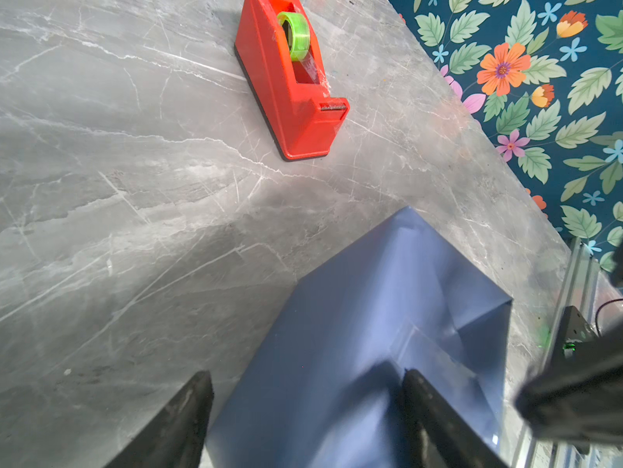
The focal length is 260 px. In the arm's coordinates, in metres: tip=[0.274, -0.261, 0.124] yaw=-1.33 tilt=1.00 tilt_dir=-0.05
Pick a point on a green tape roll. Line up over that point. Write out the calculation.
Green tape roll: pixel (293, 22)
Where the gripper would land: (306, 387)
Error right in the picture ≈ 0.002 m
Error up in the picture ≈ 0.285 m
Picture right, in the arm's axes = (cos(yaw), sin(yaw)) = (cos(-1.33), sin(-1.33)) = (0.238, -0.971)
Picture up, in the arm's axes = (-sin(yaw), cos(yaw)) = (0.971, 0.238)
Move = error right × picture right + error up × picture up = 0.002 × (0.238, -0.971) + 0.285 × (0.971, 0.238) = (0.277, 0.066) m
New position = tip + move = (0.274, -0.261) + (0.277, 0.066) = (0.551, -0.195) m
Length of the move = √(0.277² + 0.066²) = 0.285 m
Already lined up (within 0.02 m)? 0.285 ≥ 0.02, so no
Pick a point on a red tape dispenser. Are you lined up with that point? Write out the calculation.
Red tape dispenser: pixel (277, 49)
Where the gripper would land: (306, 387)
Error right in the picture ≈ -0.008 m
Error up in the picture ≈ 0.262 m
Picture right, in the arm's axes = (cos(yaw), sin(yaw)) = (cos(-1.33), sin(-1.33)) = (0.238, -0.971)
Picture up, in the arm's axes = (-sin(yaw), cos(yaw)) = (0.971, 0.238)
Move = error right × picture right + error up × picture up = -0.008 × (0.238, -0.971) + 0.262 × (0.971, 0.238) = (0.252, 0.070) m
New position = tip + move = (0.274, -0.261) + (0.252, 0.070) = (0.526, -0.191) m
Length of the move = √(0.252² + 0.070²) = 0.262 m
Lined up (within 0.02 m)? 0.262 ≥ 0.02, so no
